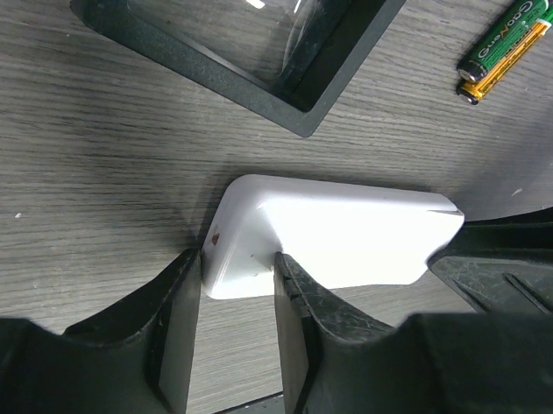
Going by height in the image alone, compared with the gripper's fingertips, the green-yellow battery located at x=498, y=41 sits higher.
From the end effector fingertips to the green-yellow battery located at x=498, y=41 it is 131 mm.
